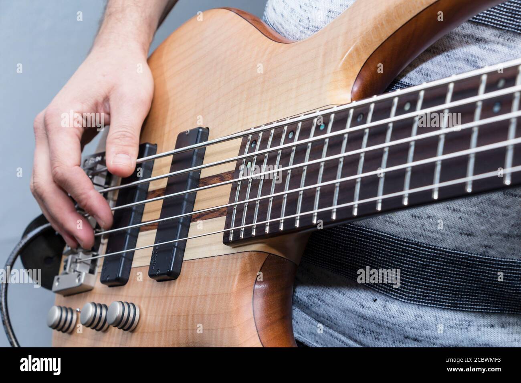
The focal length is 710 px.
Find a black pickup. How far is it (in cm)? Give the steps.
Pixel: (177, 206)
Edges: (161, 280), (195, 128)
Span in pixels = sqrt((195 - 161)^2 + (280 - 128)^2) = 156 px
Actual span: about 8.9 cm
Distance = focal length * actual span / span in pixels = 710 * 8.9 / 156 = 40.5 cm
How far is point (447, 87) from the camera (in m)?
0.310
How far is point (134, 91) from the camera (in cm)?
45.9
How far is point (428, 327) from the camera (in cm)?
37.8
